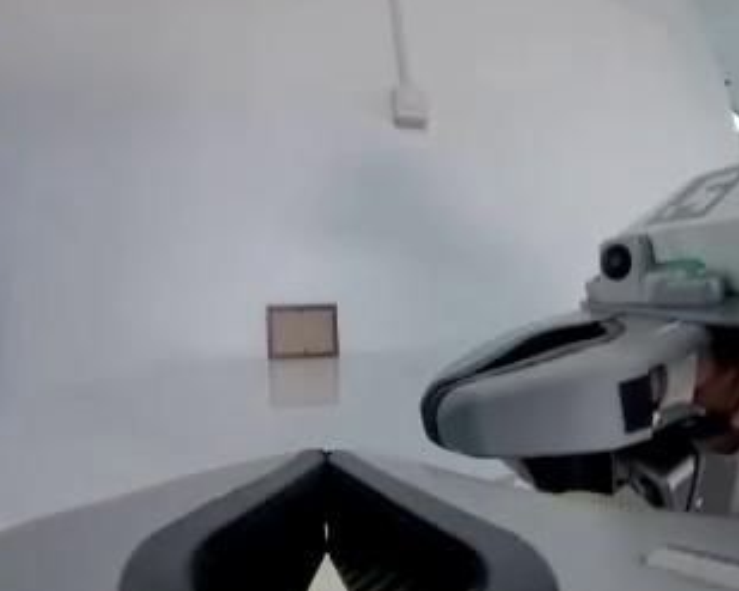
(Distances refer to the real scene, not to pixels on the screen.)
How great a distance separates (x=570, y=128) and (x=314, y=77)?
0.832m

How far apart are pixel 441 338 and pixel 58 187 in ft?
3.261

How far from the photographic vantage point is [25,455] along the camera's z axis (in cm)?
59.8

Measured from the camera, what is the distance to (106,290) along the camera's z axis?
66.9 centimetres

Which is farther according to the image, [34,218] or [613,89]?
[613,89]

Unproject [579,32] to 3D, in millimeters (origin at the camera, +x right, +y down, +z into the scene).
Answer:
(842, -992, 1112)

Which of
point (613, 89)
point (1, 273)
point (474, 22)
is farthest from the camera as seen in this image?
point (613, 89)

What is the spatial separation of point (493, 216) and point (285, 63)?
2.215ft

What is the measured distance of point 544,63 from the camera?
3.398 ft

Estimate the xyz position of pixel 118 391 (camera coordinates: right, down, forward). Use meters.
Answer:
(-0.549, 0.221, 0.672)

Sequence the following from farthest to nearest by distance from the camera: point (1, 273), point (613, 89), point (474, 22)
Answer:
point (613, 89) > point (474, 22) > point (1, 273)

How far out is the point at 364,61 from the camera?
0.849 metres

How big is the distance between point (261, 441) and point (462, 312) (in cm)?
57.7

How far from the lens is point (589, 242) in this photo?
1047mm

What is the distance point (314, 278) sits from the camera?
2.642 ft

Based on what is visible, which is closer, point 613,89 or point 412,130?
point 412,130

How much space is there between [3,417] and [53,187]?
57.2 cm

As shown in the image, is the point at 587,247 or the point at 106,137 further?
the point at 587,247

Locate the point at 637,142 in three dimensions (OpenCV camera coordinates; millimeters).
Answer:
(1029, -559, 1159)

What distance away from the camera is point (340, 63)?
0.830 m

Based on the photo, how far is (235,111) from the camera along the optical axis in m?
0.753

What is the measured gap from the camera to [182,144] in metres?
0.717

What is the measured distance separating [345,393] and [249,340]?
9.89 inches
